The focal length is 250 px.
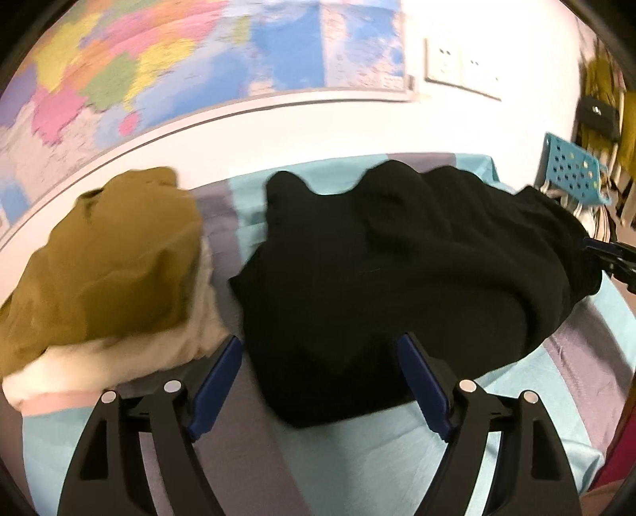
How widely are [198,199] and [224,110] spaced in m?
0.133

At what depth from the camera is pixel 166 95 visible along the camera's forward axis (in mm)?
212

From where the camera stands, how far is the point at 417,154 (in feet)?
1.275

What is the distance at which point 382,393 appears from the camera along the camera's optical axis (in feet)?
0.410

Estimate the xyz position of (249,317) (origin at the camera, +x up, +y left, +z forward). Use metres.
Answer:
(-0.033, 0.052, 0.183)

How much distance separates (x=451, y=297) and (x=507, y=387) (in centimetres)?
10.1

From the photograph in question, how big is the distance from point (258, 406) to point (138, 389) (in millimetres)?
110

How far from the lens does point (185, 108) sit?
9.28 inches

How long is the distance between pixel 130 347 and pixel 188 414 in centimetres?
12.7

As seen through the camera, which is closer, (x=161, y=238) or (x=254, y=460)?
(x=254, y=460)

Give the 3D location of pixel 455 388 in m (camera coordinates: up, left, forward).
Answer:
(-0.039, -0.047, 0.067)

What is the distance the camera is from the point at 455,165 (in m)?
0.413

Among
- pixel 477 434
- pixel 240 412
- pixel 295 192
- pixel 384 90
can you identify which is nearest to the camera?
pixel 477 434

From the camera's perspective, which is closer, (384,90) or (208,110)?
(208,110)

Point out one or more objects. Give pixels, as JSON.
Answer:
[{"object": "wall map", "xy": [159, 71]}]

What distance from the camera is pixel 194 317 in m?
0.170

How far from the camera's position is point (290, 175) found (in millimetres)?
246

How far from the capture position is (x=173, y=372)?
0.531 feet
